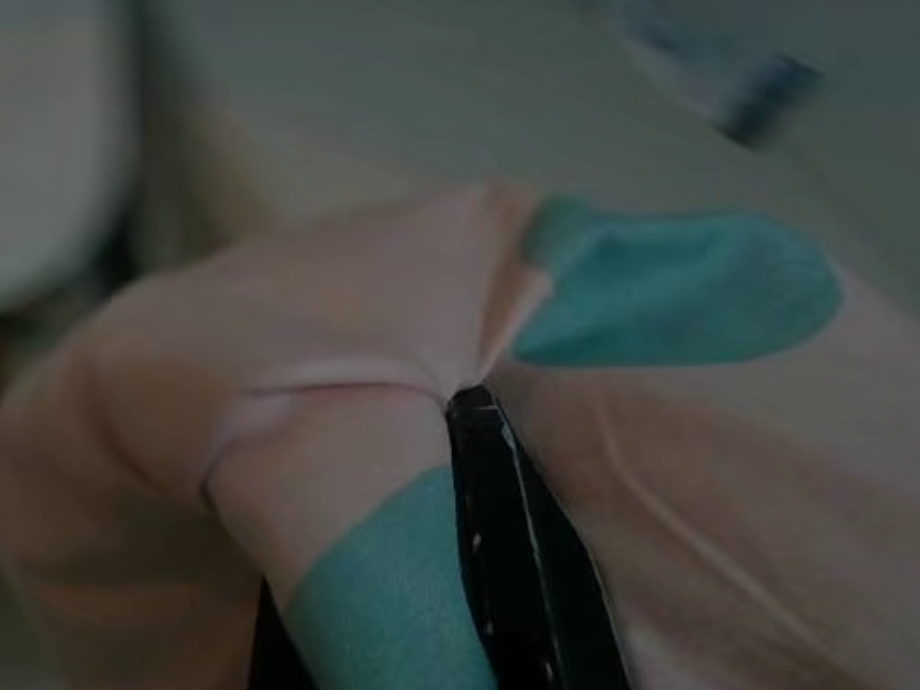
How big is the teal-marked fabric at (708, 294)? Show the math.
Physical size ≈ 3.5 cm
Opposite edges: (554, 281), (838, 306)
Size in pixels = sqrt((838 - 554)^2 + (306 - 281)^2) = 285 px
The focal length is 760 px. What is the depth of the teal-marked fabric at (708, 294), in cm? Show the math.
Depth = focal length * physical size / size in pixels = 760 * 3.5 / 285 = 9.3 cm
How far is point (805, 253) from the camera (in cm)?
10.5
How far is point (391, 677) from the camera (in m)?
0.060
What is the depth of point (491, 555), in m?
0.068
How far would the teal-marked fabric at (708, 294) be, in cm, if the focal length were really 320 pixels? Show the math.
Depth = focal length * physical size / size in pixels = 320 * 3.5 / 285 = 3.9 cm
